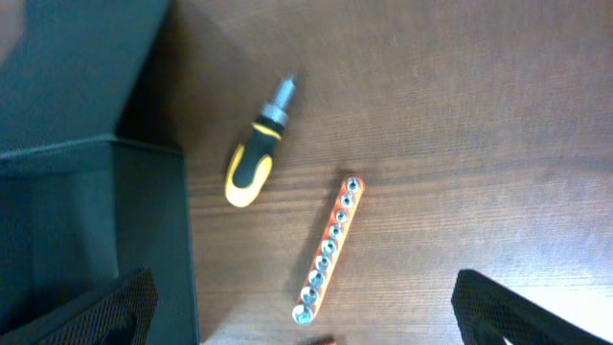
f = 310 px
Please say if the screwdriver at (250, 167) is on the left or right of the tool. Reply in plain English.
To reach the screwdriver at (250, 167), the hand has to go left.
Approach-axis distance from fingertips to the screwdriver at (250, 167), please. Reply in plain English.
Projected onto the approach axis, the distance from the fingertips to the screwdriver at (250, 167) comes to 15.2 centimetres.
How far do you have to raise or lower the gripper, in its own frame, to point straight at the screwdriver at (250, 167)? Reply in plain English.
The up/down move of the end effector in its own frame that lines it up with the screwdriver at (250, 167) is 2.7 centimetres down.
